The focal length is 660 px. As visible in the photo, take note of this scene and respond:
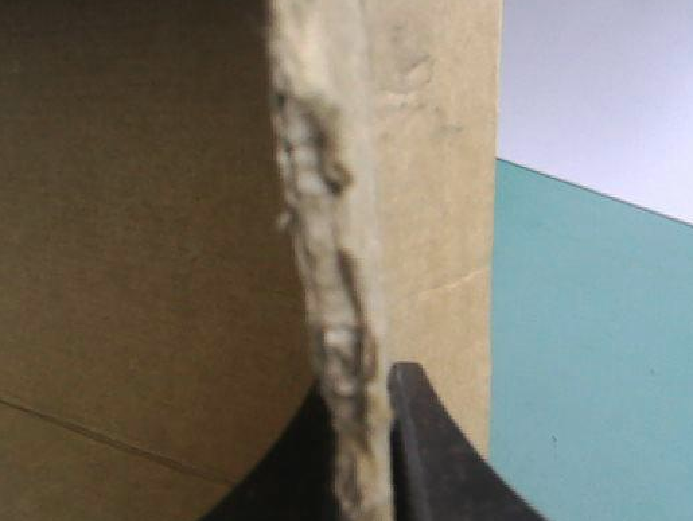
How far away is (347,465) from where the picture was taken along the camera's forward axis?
0.086 meters

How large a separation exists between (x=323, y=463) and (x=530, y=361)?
0.412 m

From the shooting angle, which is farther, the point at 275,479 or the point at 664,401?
the point at 664,401

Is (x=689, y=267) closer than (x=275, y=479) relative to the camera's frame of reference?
No

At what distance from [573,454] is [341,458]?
0.396 m

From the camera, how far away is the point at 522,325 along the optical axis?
1.596ft

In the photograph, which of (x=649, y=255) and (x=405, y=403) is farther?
(x=649, y=255)

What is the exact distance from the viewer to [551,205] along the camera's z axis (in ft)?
1.766

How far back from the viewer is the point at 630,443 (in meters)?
0.442

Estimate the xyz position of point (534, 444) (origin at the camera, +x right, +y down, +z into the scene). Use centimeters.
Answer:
(12.5, 12.2, 44.3)

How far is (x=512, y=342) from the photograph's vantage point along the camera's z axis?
48.0 centimetres

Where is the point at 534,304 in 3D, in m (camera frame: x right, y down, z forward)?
(0.140, 0.033, 0.494)

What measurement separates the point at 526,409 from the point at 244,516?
0.411m

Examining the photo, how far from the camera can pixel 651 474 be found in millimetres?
432

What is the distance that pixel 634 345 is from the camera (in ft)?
1.566

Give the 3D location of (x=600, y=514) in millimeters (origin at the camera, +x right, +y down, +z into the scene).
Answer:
(159, 159, 421)

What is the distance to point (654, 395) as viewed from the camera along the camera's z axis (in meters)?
0.458

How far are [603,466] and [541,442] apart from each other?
0.133 feet

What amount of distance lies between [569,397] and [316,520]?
0.421 meters

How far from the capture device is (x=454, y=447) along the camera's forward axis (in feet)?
0.296

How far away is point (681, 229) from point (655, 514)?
0.733 ft
